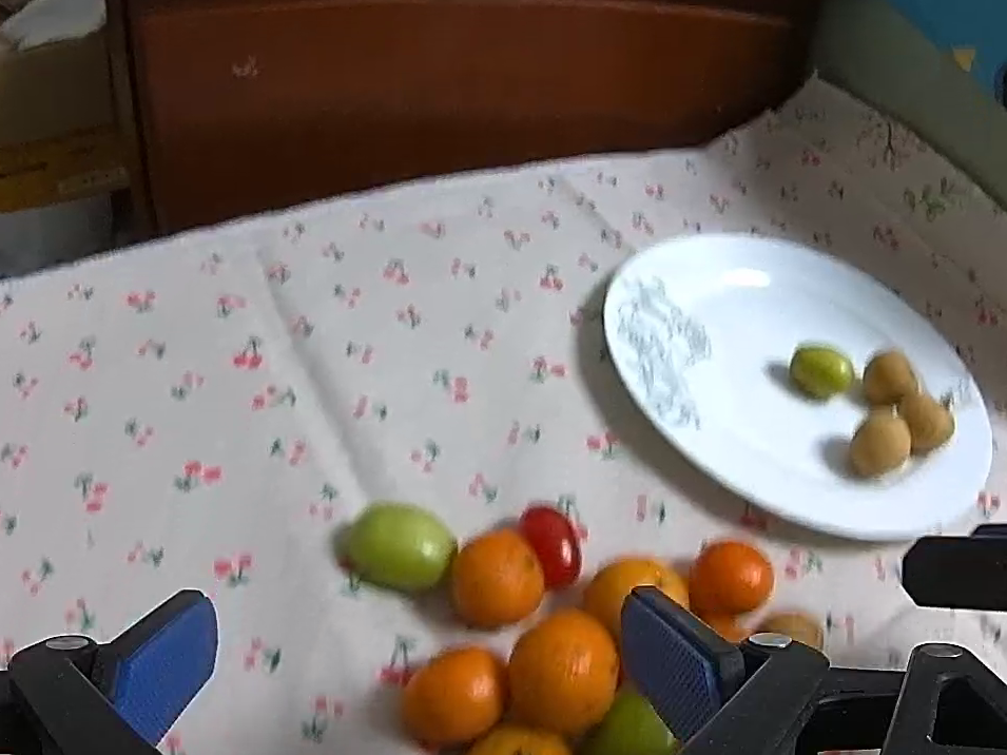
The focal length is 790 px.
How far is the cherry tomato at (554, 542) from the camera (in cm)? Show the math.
Real size ≈ 2.9 cm
Edge pixels: (535, 505), (575, 581)
Size in the image = √((575 - 535)² + (581 - 505)²) = 86 px
Depth = focal length · real size / size in the image = 790 · 2.9 / 86 = 26.6 cm
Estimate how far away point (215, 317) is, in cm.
34.9
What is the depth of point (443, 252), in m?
0.39
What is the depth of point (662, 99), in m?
0.48
